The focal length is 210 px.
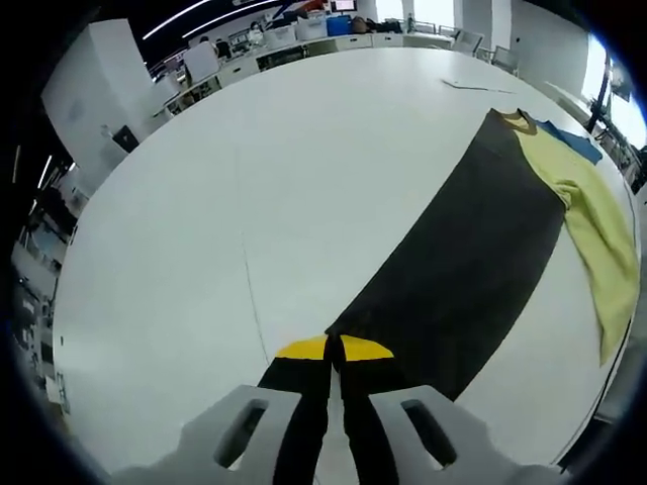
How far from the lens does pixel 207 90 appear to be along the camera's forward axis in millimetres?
3051

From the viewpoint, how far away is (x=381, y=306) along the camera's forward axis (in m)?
0.129

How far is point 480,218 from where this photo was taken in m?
0.145

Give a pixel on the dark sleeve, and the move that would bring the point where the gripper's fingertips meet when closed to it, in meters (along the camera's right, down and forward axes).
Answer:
[465, 253], offset (0.099, -0.045, 0.011)

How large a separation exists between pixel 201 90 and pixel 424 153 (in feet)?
16.909

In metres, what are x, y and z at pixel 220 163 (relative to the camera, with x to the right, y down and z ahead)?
(-0.158, -0.116, 0.254)

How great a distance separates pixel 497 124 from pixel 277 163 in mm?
333

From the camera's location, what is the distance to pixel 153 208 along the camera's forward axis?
24.3 cm

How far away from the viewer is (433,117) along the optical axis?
24.1 cm

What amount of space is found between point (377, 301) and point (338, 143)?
0.181m

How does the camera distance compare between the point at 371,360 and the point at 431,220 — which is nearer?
the point at 371,360

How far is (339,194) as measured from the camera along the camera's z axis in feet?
0.609

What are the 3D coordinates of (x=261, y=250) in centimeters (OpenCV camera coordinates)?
(-5.9, 0.4, 16.8)

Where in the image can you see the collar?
(516, 121)

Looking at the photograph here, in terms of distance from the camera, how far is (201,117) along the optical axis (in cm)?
42.2

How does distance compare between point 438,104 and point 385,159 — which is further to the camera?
point 438,104

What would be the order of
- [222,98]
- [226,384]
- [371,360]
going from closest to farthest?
1. [371,360]
2. [226,384]
3. [222,98]

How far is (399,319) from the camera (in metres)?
0.123

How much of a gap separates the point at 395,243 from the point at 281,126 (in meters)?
0.244
